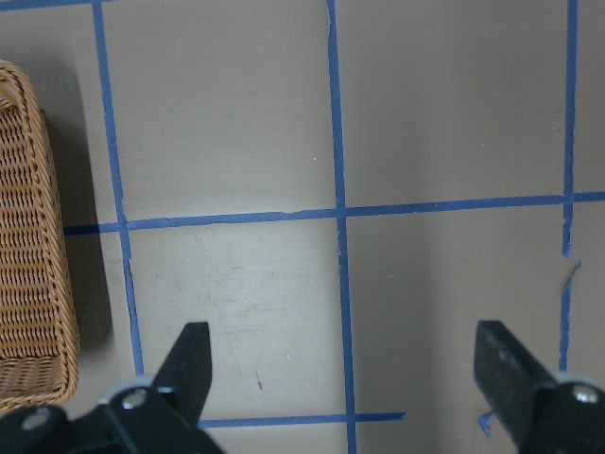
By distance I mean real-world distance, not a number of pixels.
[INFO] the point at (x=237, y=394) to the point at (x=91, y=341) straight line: 18.0cm
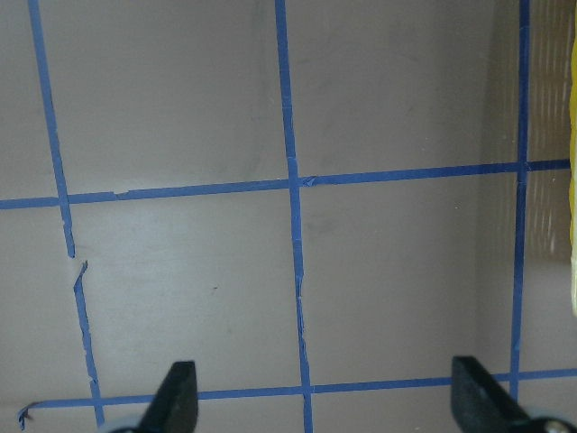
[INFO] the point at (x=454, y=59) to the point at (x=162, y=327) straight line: 42.0cm
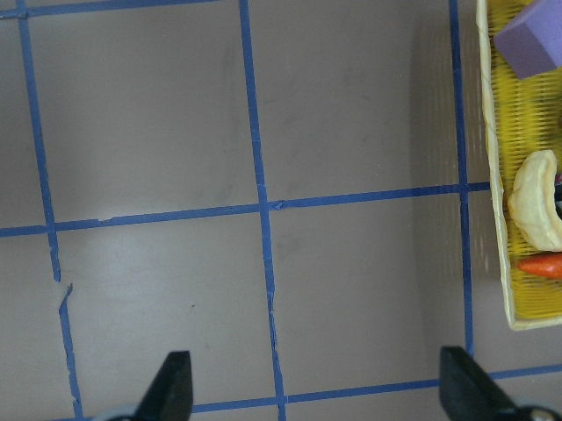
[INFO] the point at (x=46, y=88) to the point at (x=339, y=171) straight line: 34.1cm
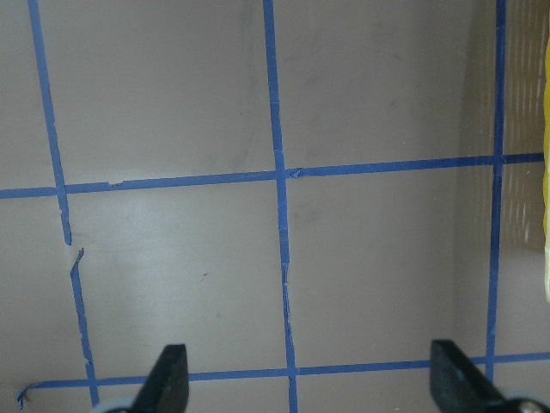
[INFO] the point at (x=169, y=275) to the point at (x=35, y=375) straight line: 21.7cm
